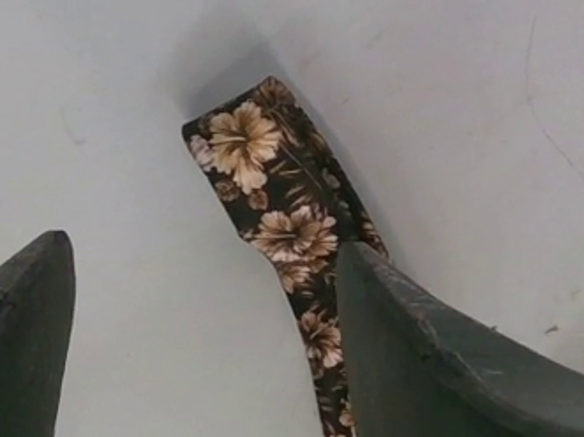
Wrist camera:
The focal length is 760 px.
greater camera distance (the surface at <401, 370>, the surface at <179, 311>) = surface at <179, 311>
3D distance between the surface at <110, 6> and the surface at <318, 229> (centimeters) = 11
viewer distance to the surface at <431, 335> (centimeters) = 10
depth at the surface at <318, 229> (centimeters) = 28
